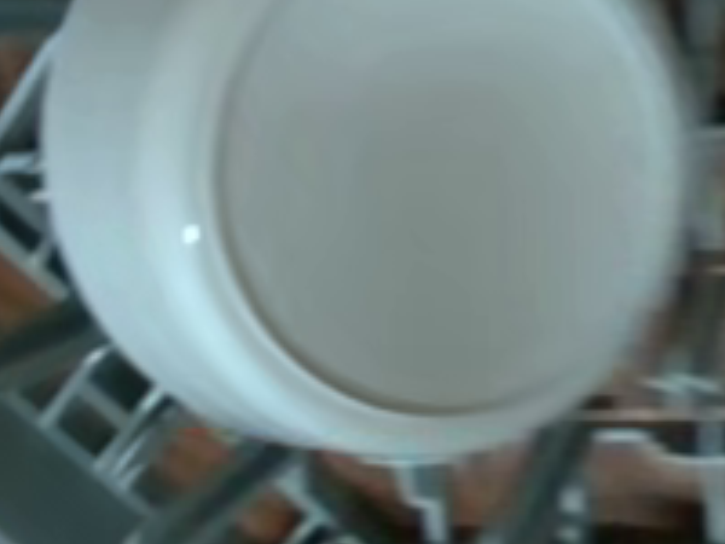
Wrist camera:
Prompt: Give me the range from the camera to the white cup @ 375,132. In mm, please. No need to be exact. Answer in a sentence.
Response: The distance between the lens and the white cup @ 375,132 is 200 millimetres.

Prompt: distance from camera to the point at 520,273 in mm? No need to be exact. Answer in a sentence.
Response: The estimated depth of the point at 520,273 from the camera is 207 millimetres.

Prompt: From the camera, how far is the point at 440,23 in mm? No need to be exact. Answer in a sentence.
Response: The z-distance from the camera to the point at 440,23 is 201 millimetres.

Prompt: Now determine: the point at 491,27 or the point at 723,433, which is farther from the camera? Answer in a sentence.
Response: In this photo, of the point at 491,27 and the point at 723,433, the more distant one is the point at 723,433.

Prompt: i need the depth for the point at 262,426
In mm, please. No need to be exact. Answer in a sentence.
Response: From the lens, the point at 262,426 is about 220 millimetres away.

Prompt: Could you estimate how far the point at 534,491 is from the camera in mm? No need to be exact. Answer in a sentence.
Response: The estimated depth of the point at 534,491 from the camera is 282 millimetres.

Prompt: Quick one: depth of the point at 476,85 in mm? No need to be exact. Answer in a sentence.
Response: The point at 476,85 is at a depth of 202 millimetres.

